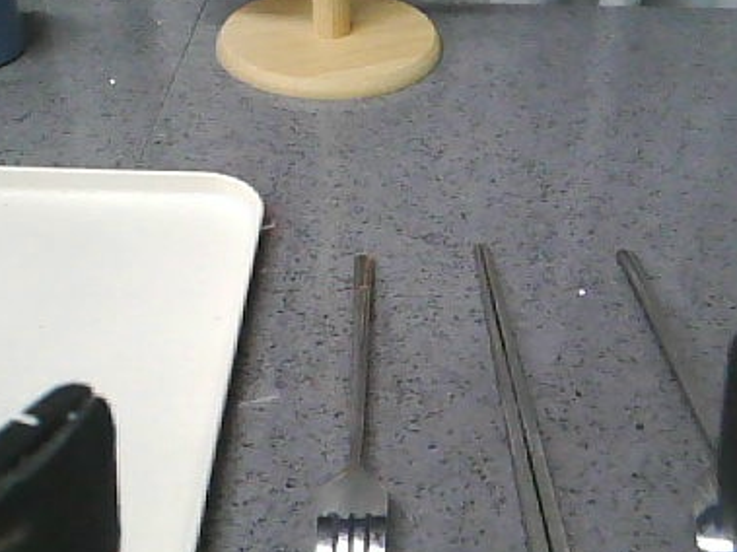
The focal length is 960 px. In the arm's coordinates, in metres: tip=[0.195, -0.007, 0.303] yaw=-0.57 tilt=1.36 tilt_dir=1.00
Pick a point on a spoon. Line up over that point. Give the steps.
Spoon: at (666, 352)
Going straight down, the gripper lands: below the picture
Error right in the picture: about 0.104 m
Error up in the picture: about 0.226 m
Picture right, in the arm's axes = (cos(yaw), sin(yaw)) = (cos(-0.57), sin(-0.57)) = (0.842, -0.540)
Picture up, in the arm's axes = (-sin(yaw), cos(yaw)) = (0.540, 0.842)
Move = error right * picture right + error up * picture up = 0.104 * (0.842, -0.540) + 0.226 * (0.540, 0.842) = (0.210, 0.134) m
New position = tip + move = (0.195, -0.007) + (0.210, 0.134) = (0.405, 0.127) m
Length of the move = sqrt(0.210^2 + 0.134^2) = 0.249 m
Already lined up (within 0.02 m)? 0.249 >= 0.02, so no
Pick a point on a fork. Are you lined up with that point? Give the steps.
Fork: at (358, 383)
Going straight down, the gripper lands: below the picture
Error right in the picture: about -0.027 m
Error up in the picture: about 0.201 m
Picture right, in the arm's axes = (cos(yaw), sin(yaw)) = (cos(-0.57), sin(-0.57)) = (0.842, -0.540)
Picture up, in the arm's axes = (-sin(yaw), cos(yaw)) = (0.540, 0.842)
Move = error right * picture right + error up * picture up = -0.027 * (0.842, -0.540) + 0.201 * (0.540, 0.842) = (0.086, 0.184) m
New position = tip + move = (0.195, -0.007) + (0.086, 0.184) = (0.281, 0.177) m
Length of the move = sqrt(0.086^2 + 0.184^2) = 0.203 m
Lined up (within 0.02 m)? 0.203 >= 0.02, so no
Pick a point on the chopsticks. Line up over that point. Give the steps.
Chopsticks: at (520, 420)
Going straight down, the gripper lands: below the picture
Error right in the picture: about 0.037 m
Error up in the picture: about 0.184 m
Picture right, in the arm's axes = (cos(yaw), sin(yaw)) = (cos(-0.57), sin(-0.57)) = (0.842, -0.540)
Picture up, in the arm's axes = (-sin(yaw), cos(yaw)) = (0.540, 0.842)
Move = error right * picture right + error up * picture up = 0.037 * (0.842, -0.540) + 0.184 * (0.540, 0.842) = (0.131, 0.135) m
New position = tip + move = (0.195, -0.007) + (0.131, 0.135) = (0.326, 0.128) m
Length of the move = sqrt(0.131^2 + 0.135^2) = 0.188 m
Already lined up (within 0.02 m)? 0.188 >= 0.02, so no
